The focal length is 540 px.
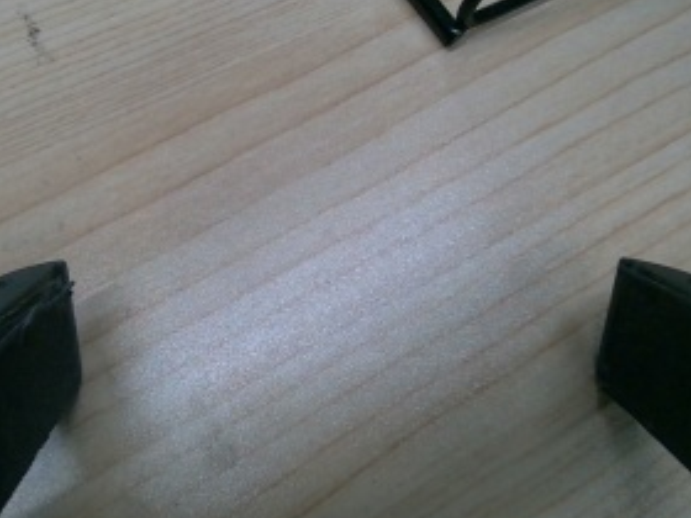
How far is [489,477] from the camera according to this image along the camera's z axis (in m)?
0.103

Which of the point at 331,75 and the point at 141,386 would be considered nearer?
the point at 141,386

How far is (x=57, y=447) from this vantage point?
95mm

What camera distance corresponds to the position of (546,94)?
0.418 feet

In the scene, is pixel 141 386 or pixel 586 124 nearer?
pixel 141 386

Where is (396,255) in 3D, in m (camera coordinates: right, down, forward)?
(0.010, -0.001, 0.113)

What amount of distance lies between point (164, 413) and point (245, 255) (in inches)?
1.36

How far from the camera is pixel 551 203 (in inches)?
4.72

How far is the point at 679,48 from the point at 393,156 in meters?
0.075

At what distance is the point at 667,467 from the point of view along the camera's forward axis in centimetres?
10.6

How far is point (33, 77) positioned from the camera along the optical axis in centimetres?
11.4

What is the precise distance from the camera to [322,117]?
119 millimetres

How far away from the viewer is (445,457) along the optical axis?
0.103 m

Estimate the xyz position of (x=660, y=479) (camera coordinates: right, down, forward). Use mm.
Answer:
(58, 41, 107)

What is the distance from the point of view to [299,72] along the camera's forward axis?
0.122 meters

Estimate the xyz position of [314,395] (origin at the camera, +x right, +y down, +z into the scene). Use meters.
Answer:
(-0.006, 0.026, 0.103)

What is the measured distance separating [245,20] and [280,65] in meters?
0.015

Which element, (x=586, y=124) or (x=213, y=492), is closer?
(x=213, y=492)

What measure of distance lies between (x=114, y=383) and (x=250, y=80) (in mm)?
72

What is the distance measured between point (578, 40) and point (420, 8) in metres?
0.038
